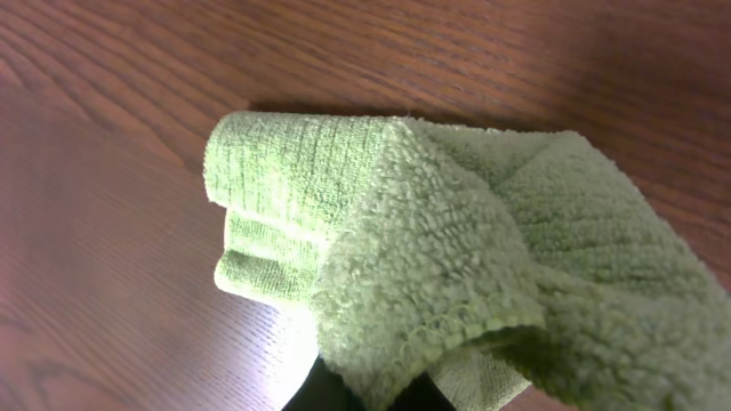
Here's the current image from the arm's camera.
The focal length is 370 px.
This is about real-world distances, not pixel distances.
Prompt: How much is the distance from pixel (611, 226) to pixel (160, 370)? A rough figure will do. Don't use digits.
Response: two hundred eighty-two millimetres

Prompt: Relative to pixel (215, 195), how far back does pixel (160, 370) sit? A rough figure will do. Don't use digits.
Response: seventy-two millimetres

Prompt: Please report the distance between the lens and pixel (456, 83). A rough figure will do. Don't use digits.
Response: one hundred seventy-seven millimetres

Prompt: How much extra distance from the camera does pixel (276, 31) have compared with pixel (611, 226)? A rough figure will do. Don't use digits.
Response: one hundred fifteen millimetres

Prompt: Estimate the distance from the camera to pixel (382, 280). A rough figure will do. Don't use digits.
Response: seventy-five millimetres

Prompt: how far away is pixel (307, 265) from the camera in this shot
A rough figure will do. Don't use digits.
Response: one hundred eighty-nine millimetres

